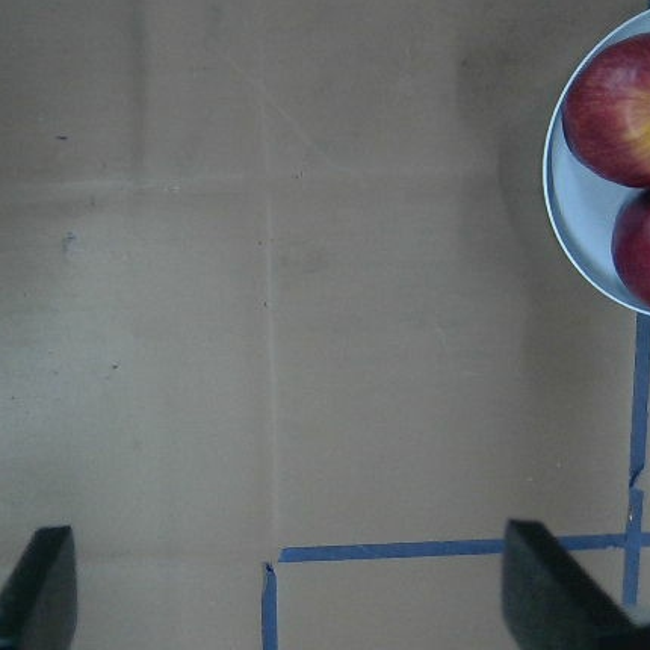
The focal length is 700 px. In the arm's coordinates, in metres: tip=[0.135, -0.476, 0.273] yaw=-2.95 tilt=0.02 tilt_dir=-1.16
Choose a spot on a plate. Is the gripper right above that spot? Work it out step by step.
Plate: pixel (584, 203)
Going straight down, the gripper lands at: (256, 348)
Error right in the image ≈ 0.194 m
Error up in the image ≈ 0.083 m
Image right, in the arm's axes = (cos(yaw), sin(yaw)) = (cos(-2.95), sin(-2.95)) = (-0.982, -0.190)
Image up, in the arm's axes = (-sin(yaw), cos(yaw)) = (0.190, -0.982)
Move = error right × image right + error up × image up = 0.194 × (-0.982, -0.190) + 0.083 × (0.190, -0.982) = (-0.175, -0.118) m
Target = tip + move = (0.135, -0.476) + (-0.175, -0.118) = (-0.040, -0.594) m
Length of the move = √((-0.175)² + (-0.118)²) = 0.211 m
Lined up (within 0.02 m)? 0.211 ≥ 0.02, so no
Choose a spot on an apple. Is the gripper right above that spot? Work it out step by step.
Apple: pixel (638, 109)
Going straight down, the gripper lands at: (256, 348)
Error right in the image ≈ 0.191 m
Error up in the image ≈ 0.128 m
Image right, in the arm's axes = (cos(yaw), sin(yaw)) = (cos(-2.95), sin(-2.95)) = (-0.982, -0.190)
Image up, in the arm's axes = (-sin(yaw), cos(yaw)) = (0.190, -0.982)
Move = error right × image right + error up × image up = 0.191 × (-0.982, -0.190) + 0.128 × (0.190, -0.982) = (-0.163, -0.162) m
Target = tip + move = (0.135, -0.476) + (-0.163, -0.162) = (-0.028, -0.638) m
Length of the move = √((-0.163)² + (-0.162)²) = 0.230 m
Lined up (within 0.02 m)? 0.230 ≥ 0.02, so no
